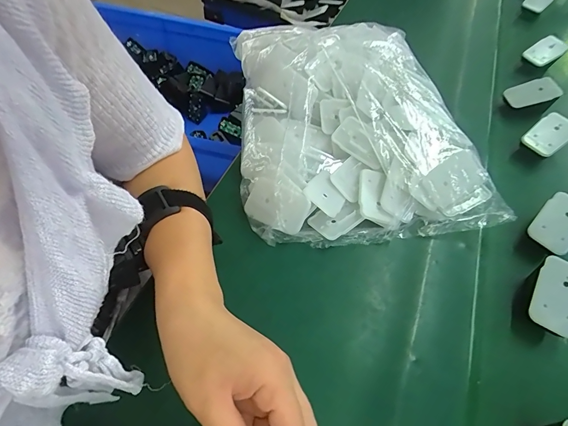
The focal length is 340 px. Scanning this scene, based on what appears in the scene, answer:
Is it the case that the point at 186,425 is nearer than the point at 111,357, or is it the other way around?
the point at 111,357

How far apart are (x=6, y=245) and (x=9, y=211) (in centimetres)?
1.6

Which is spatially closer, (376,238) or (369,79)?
(376,238)

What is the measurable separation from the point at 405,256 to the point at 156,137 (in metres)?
0.267

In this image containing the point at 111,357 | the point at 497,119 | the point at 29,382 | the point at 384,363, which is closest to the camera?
the point at 29,382

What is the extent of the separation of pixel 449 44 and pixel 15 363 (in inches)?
31.00

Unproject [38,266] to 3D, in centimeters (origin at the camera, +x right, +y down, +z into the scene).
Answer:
(-12.0, 2.6, 16.8)

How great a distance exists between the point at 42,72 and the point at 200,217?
0.146 meters

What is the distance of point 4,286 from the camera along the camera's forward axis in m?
0.163

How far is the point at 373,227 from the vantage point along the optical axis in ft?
1.212

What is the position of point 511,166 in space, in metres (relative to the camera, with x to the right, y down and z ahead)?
(0.302, -0.062, 0.456)

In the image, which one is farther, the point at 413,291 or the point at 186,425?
the point at 413,291

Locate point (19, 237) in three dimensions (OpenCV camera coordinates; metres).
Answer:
(-0.130, 0.012, 0.169)

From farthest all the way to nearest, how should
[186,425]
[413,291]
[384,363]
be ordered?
1. [413,291]
2. [384,363]
3. [186,425]

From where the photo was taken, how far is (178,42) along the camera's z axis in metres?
0.820

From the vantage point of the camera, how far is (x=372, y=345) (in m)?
0.308

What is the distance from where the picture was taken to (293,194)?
35.5cm

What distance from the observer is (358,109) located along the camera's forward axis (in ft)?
1.325

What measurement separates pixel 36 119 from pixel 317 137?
1.027 ft

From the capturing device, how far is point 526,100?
47.8cm

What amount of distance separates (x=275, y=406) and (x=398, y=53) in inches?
17.15

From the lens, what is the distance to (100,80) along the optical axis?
0.223 meters

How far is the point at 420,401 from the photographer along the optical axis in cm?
28.3
